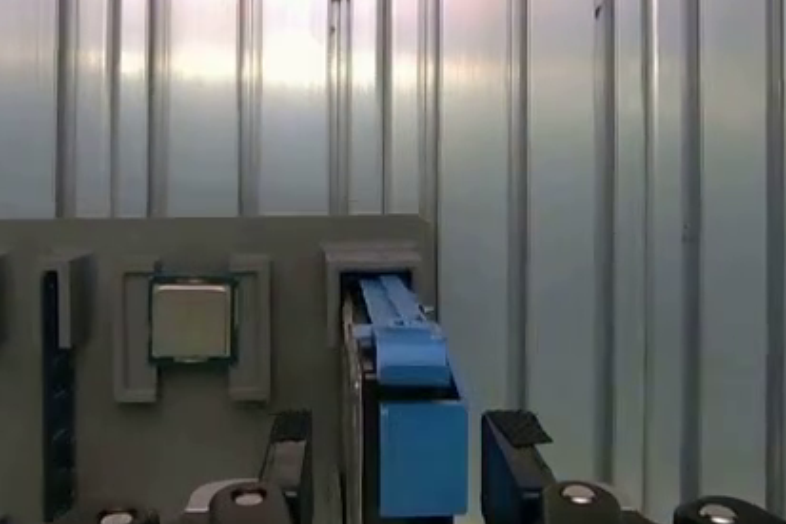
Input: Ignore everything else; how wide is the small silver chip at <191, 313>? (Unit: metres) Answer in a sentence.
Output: The estimated width of the small silver chip at <191, 313> is 0.033 m.
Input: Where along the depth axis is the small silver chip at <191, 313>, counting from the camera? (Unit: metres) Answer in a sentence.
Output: The range from the camera to the small silver chip at <191, 313> is 0.311 m.
